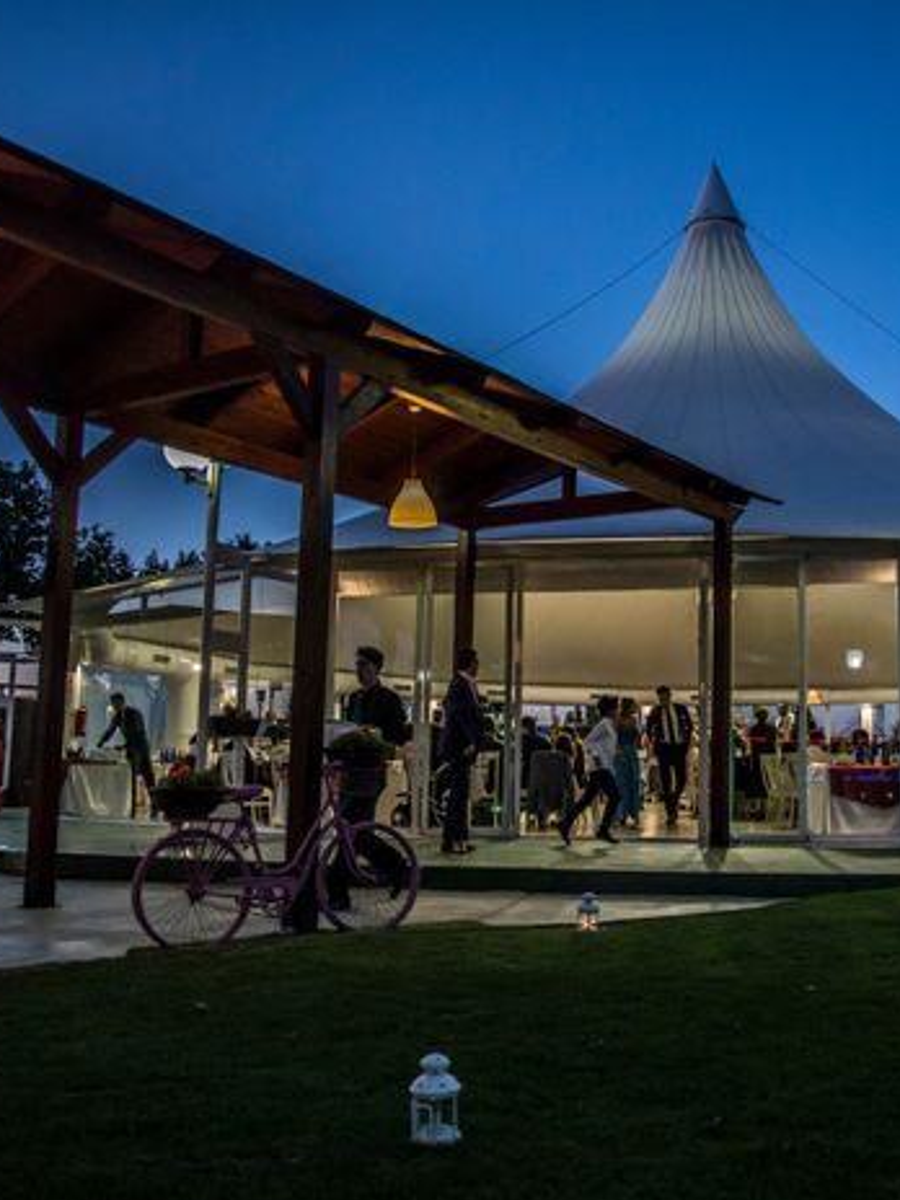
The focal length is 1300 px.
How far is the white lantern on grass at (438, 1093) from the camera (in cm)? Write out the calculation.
Opposite edges: (435, 1051), (434, 1147)
Actual size ≈ 22.9 cm
Size in the image = √((435 - 434)² + (1147 - 1051)²) = 96 px
Distance from the camera = focal length · actual size / size in the image = 1300 · 22.9 / 96 = 310.1 cm
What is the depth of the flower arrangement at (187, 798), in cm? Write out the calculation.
Opposite edges: (155, 800), (229, 791)
Actual size ≈ 35.2 cm
Size in the image = √((229 - 155)² + (800 - 791)²) = 75 px
Distance from the camera = focal length · actual size / size in the image = 1300 · 35.2 / 75 = 610.1 cm
